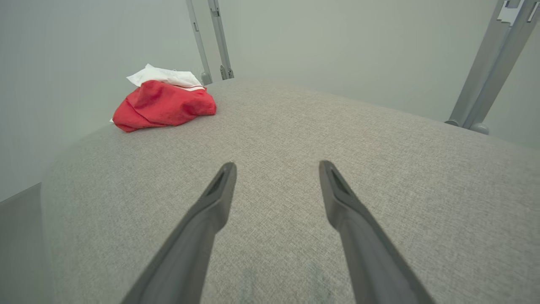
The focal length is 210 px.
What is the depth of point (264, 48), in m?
0.86
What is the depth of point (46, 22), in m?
0.59
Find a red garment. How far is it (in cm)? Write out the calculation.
Location: (160, 104)
Edge pixels: (116, 109), (211, 96)
Size in pixels = √((211 - 116)² + (109 - 96)²) = 96 px
Real size ≈ 17.0 cm
Depth = focal length × real size / size in pixels = 210 × 17.0 / 96 = 37.2 cm
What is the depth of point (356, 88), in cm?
66.9
